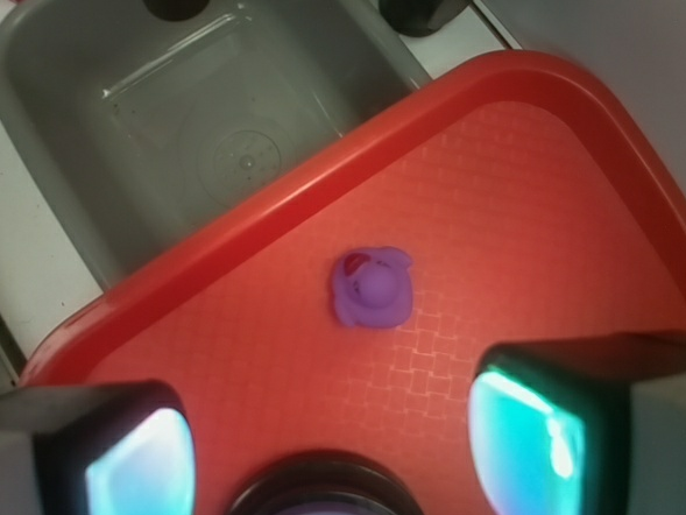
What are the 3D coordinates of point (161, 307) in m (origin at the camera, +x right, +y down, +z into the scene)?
(-0.071, 0.019, 0.146)

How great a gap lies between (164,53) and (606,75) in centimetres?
21.0

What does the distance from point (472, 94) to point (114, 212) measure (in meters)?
0.165

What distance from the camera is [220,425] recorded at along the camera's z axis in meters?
0.147

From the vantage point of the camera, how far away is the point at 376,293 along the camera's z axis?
14.1 centimetres

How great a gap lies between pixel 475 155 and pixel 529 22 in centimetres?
8.0

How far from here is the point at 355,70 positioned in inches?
7.03

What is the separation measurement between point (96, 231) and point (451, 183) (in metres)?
0.155

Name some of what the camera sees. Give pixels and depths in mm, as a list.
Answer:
- duck (374,289): 140 mm

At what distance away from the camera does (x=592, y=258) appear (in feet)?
0.561

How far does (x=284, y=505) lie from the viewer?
121 millimetres

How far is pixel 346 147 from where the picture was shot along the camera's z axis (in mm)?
155

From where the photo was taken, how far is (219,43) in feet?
0.577

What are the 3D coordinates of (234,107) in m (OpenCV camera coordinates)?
(-0.049, -0.067, 0.171)

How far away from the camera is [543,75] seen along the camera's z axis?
173mm
